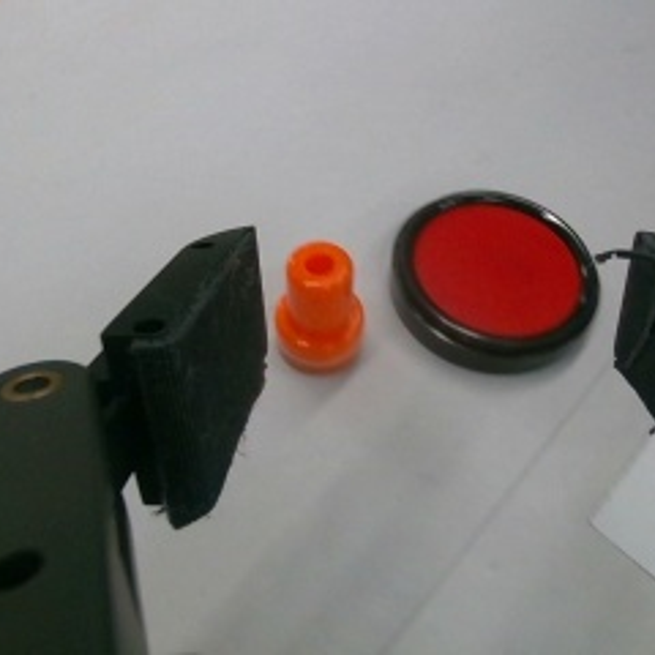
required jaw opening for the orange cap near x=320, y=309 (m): 0.023
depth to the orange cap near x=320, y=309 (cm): 16.2
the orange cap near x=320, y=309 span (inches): 1.4
